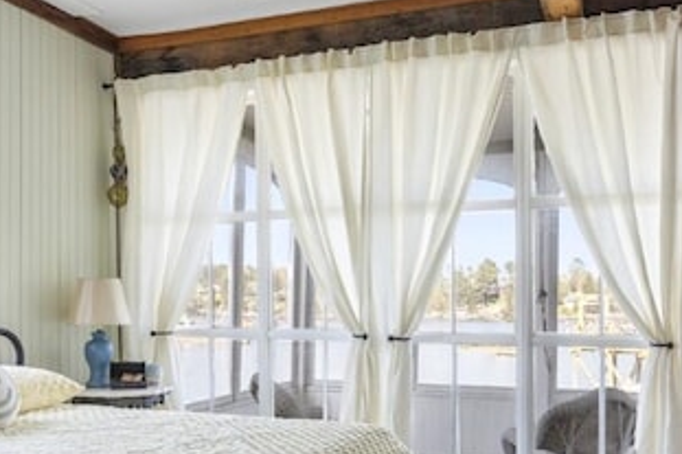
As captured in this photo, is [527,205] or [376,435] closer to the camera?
[376,435]

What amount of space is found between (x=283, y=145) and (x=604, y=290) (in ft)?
5.94

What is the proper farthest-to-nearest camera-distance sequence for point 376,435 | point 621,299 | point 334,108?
point 334,108 > point 621,299 > point 376,435

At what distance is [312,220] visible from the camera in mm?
3837

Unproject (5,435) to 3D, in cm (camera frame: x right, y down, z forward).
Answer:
(-115, 73, 251)

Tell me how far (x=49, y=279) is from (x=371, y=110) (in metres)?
1.93

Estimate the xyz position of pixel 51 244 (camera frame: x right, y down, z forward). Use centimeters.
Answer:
(-153, 11, 396)

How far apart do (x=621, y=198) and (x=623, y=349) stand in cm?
72

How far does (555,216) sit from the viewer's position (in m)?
3.53

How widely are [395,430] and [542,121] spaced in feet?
5.48

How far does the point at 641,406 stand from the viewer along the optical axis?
3.11m

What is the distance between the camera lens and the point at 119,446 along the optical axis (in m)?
2.26

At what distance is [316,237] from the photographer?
3.82 metres

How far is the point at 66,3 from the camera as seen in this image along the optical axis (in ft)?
13.1

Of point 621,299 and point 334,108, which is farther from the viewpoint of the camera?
point 334,108

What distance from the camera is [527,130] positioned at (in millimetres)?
3565

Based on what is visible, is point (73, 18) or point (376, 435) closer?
point (376, 435)

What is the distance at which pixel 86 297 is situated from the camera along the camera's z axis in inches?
151

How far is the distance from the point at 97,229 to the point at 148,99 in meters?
0.81

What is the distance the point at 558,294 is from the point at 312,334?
1343 millimetres

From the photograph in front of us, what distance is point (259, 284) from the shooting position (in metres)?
4.12

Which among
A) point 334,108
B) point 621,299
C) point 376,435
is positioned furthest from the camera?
point 334,108

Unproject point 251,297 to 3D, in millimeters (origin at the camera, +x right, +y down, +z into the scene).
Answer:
(-509, 413, 4166)
